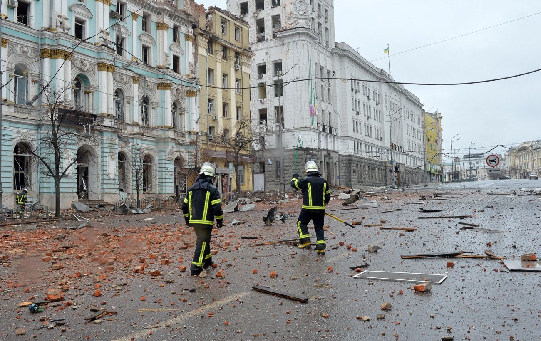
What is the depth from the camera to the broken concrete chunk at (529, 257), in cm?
738.7
